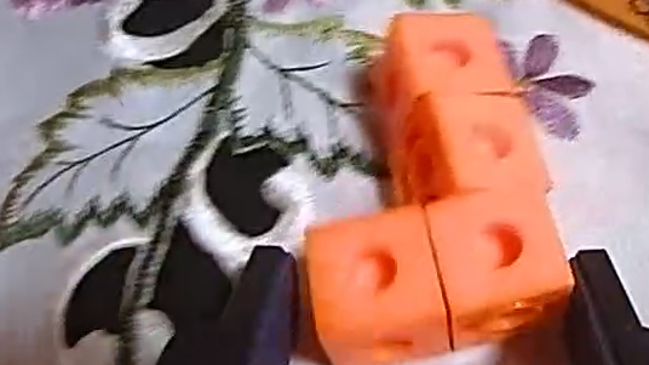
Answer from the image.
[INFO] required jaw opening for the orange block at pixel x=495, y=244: 2.0 cm.
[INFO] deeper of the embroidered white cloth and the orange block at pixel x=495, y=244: The embroidered white cloth.
